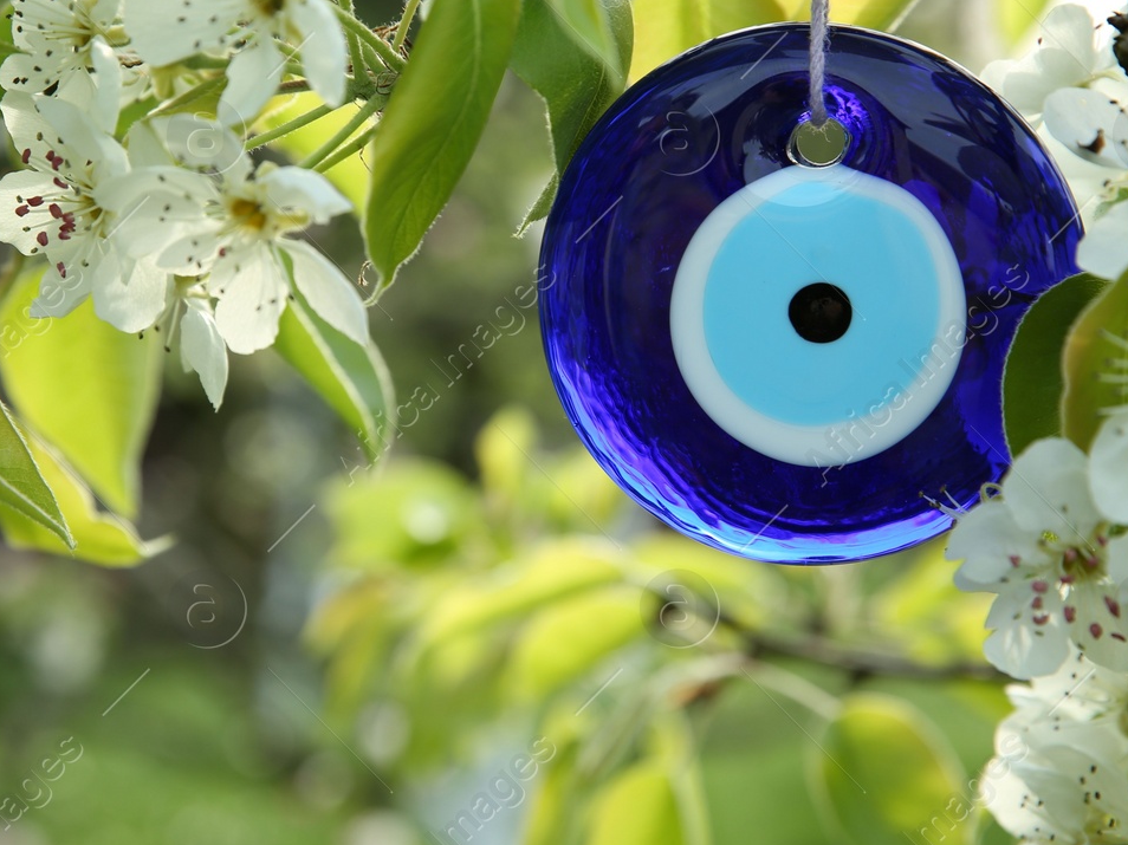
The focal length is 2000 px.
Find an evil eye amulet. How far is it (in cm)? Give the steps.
Pixel: (799, 293)
Edges: (682, 531), (921, 51)
Size in pixels = sqrt((921 - 682)**2 + (531 - 51)**2) = 536 px
Physical size ~ 6.6 cm
Depth = focal length * physical size / size in pixels = 2000 * 6.6 / 536 = 24.6 cm
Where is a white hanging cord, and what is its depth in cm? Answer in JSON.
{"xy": [821, 123], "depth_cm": 24.7}
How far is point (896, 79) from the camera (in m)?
0.247
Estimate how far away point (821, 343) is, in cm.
24.4
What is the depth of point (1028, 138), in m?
0.247
